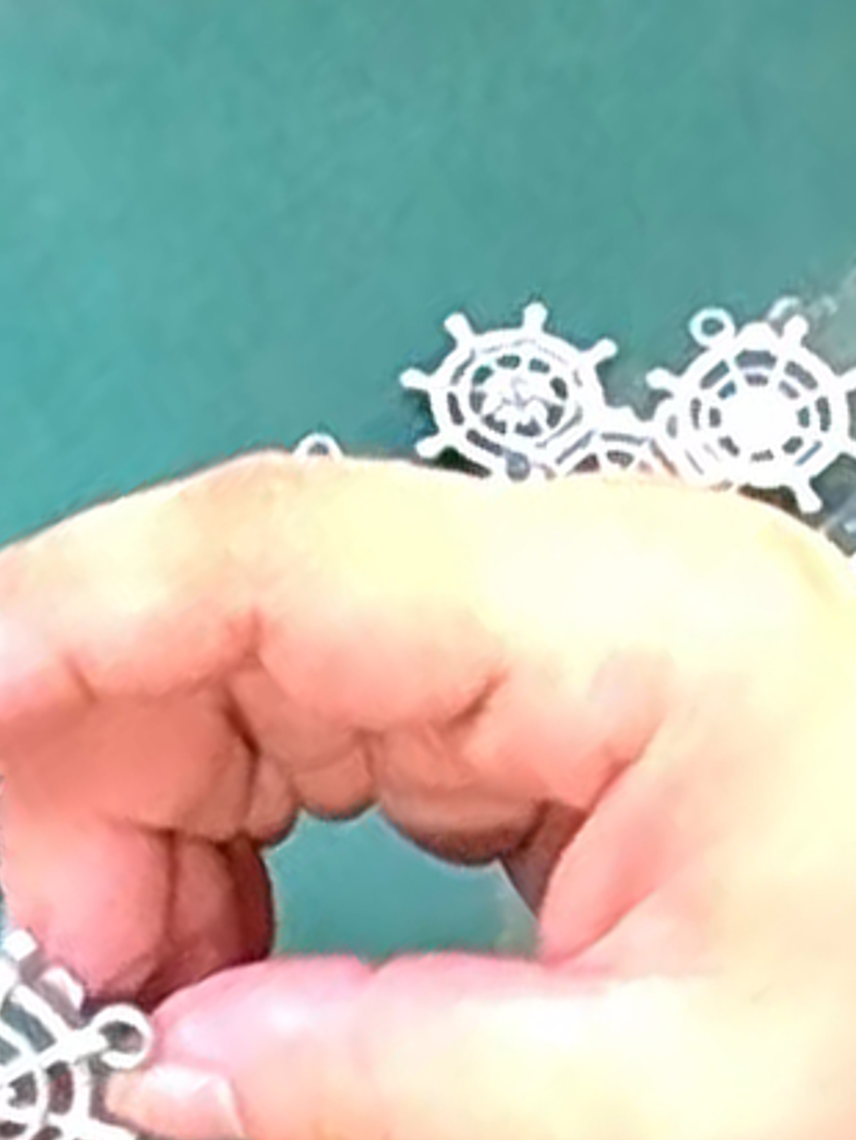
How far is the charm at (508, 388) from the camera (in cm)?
32.6
